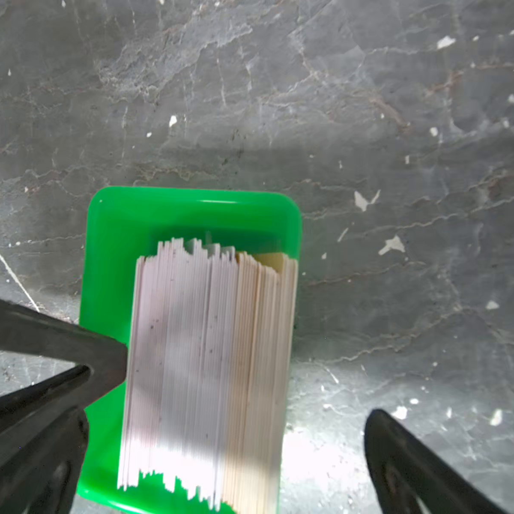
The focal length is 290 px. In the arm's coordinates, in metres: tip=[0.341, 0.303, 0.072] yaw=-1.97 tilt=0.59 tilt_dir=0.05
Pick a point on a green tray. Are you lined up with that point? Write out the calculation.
Green tray: pixel (134, 216)
Going straight down, the gripper lands at: (231, 409)
Offset right in the picture ≈ -0.054 m
Offset up in the picture ≈ 0.073 m
Picture right, in the arm's axes = (cos(yaw), sin(yaw)) = (cos(-1.97), sin(-1.97)) = (-0.389, -0.921)
Picture up, in the arm's axes = (-sin(yaw), cos(yaw)) = (0.921, -0.389)
Move = offset right × picture right + offset up × picture up = -0.054 × (-0.389, -0.921) + 0.073 × (0.921, -0.389) = (0.088, 0.021) m
New position = tip + move = (0.341, 0.303) + (0.088, 0.021) = (0.429, 0.324) m
Length of the move = √(0.088² + 0.021²) = 0.090 m
Lined up (within 0.02 m)? 0.090 ≥ 0.02, so no
